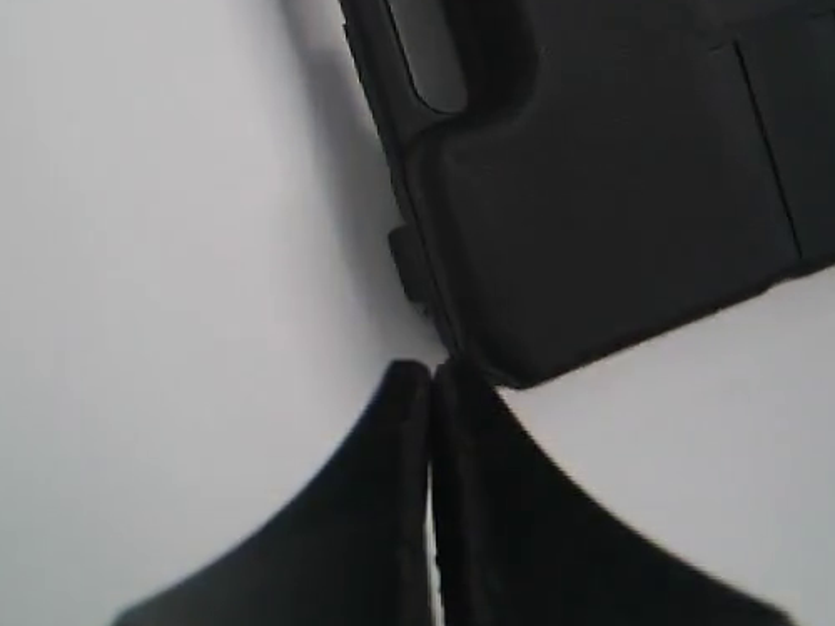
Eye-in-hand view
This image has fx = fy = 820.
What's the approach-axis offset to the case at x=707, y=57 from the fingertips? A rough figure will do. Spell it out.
sixteen centimetres
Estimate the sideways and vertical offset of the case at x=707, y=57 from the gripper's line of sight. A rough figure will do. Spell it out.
right: nine centimetres; up: three centimetres
